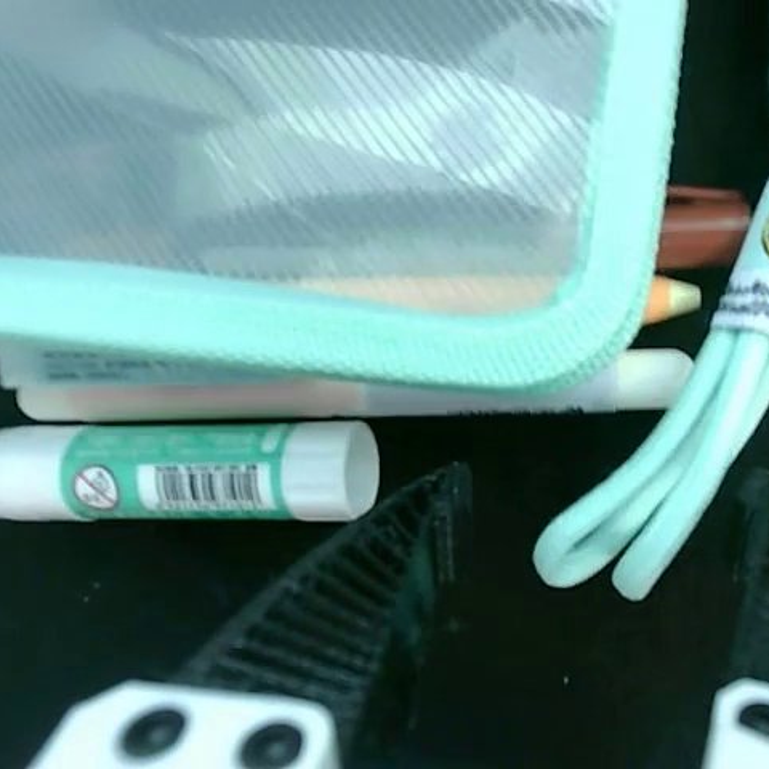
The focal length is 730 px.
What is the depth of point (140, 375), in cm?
14.4
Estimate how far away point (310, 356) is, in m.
0.112
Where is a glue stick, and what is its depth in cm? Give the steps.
Location: (308, 471)
Endpoints: (182, 426), (182, 518)
Span in pixels = 518 − 426 = 92 px
Actual span ≈ 1.8 cm
Depth = focal length × actual span / span in pixels = 730 × 1.8 / 92 = 14.3 cm
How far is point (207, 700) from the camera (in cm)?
7.6
